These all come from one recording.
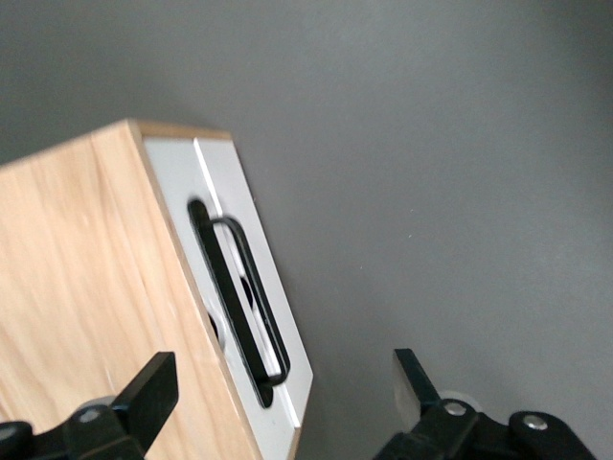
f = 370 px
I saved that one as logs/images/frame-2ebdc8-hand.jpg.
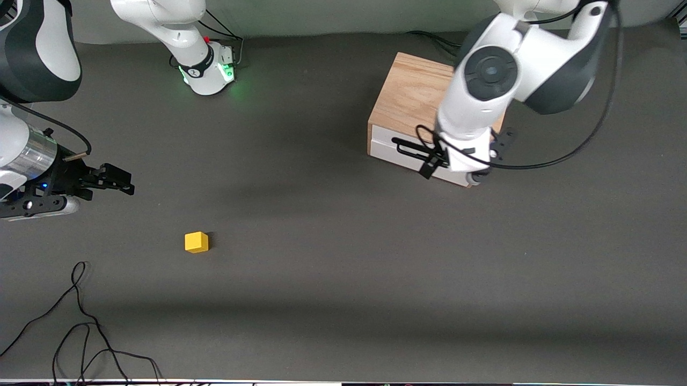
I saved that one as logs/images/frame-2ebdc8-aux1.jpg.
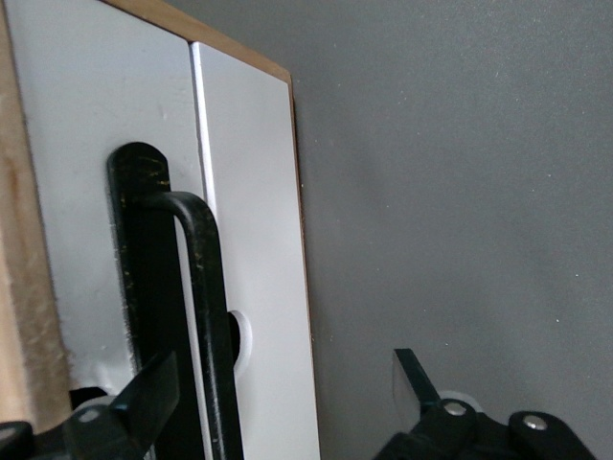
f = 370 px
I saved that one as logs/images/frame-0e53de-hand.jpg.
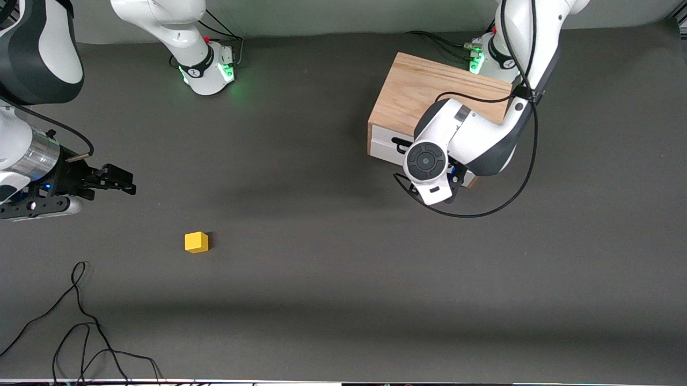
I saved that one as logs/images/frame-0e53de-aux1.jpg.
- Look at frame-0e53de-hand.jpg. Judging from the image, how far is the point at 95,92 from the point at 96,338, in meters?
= 0.089
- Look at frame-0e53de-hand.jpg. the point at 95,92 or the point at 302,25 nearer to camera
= point at 95,92
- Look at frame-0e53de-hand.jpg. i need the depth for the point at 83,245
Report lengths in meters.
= 0.128
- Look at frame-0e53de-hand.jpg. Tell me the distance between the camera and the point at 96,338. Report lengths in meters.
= 0.132
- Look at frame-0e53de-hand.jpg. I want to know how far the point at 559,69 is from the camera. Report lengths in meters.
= 0.220
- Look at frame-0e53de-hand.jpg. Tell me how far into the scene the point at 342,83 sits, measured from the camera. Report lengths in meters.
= 0.274
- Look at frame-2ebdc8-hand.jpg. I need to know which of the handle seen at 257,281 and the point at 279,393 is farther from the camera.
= point at 279,393
